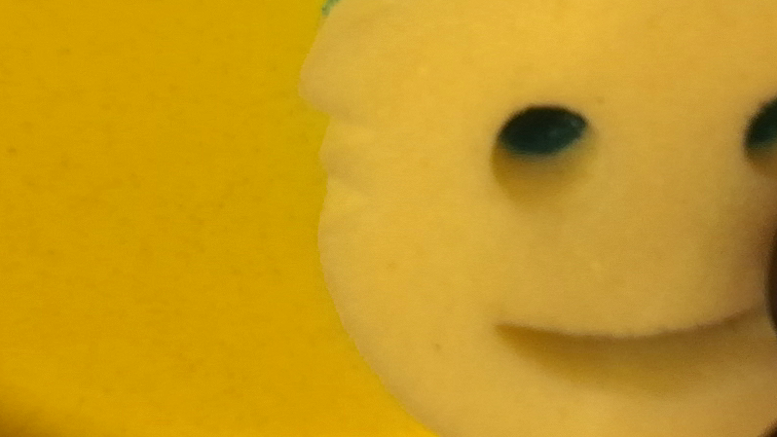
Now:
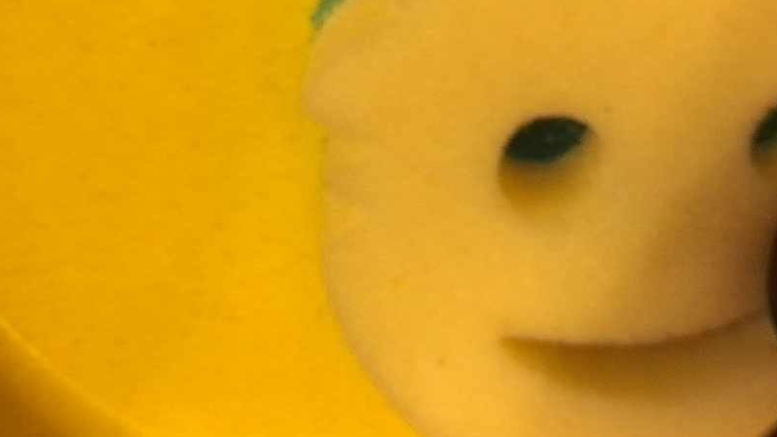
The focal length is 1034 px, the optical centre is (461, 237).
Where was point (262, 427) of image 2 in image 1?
[146, 387]
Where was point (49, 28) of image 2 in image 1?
out of view
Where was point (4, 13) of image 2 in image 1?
out of view
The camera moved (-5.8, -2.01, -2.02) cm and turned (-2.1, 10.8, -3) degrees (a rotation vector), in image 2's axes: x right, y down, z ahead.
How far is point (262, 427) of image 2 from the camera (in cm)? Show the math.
Match in image 1: (146, 387)
Lens distortion: small
With the camera's turn undone = (146, 387) rotated by (2.1, -10.8, 3) degrees = (-88, 336)
Shift in x = -88 − 262 = -350 px
Pixels from centre = -88 − 461 = -549 px
Depth = (focal length × move right − pixels from centre × move ahead) ÷ shift = (1034 × (-5.8) − (-549) × (-2.02)) ÷ (-350) = (-5997.2 − 1108.98) ÷ (-350) = -7106.18 ÷ (-350) = 20.3 cm
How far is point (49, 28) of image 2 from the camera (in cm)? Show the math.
Match in image 1: out of view, so can't triangulate
Depth ≈ 15.3 cm
